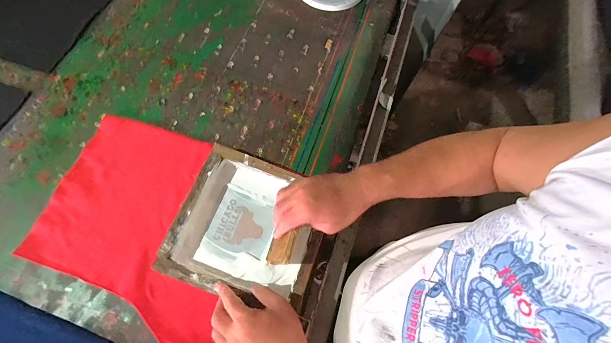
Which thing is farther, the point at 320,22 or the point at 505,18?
the point at 505,18

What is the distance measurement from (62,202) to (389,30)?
0.844 m

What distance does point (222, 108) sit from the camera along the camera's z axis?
0.625 metres

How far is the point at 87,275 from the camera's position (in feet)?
1.612

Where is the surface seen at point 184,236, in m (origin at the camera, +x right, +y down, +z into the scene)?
(-0.221, 0.119, 0.507)

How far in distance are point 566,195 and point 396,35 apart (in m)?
0.616

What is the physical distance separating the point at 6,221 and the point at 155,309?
13.47 inches

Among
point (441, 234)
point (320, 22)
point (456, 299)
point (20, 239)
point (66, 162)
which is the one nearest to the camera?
point (456, 299)

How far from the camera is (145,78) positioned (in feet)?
2.124

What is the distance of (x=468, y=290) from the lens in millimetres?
273

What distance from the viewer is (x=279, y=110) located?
0.631m

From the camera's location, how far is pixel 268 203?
1.802 ft

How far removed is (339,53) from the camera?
0.685 meters

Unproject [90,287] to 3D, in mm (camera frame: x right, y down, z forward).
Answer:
(-378, 204, 488)

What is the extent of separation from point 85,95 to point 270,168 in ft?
1.540

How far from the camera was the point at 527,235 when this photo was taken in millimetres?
247

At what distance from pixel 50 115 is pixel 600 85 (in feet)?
4.526

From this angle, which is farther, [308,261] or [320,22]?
[320,22]

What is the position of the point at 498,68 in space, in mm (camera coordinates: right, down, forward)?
(1236, -660, 1783)

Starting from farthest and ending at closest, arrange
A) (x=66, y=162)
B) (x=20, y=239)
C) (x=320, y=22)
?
1. (x=320, y=22)
2. (x=66, y=162)
3. (x=20, y=239)

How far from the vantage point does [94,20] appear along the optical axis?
0.698 m

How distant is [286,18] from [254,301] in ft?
2.187

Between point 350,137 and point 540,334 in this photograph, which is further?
point 350,137
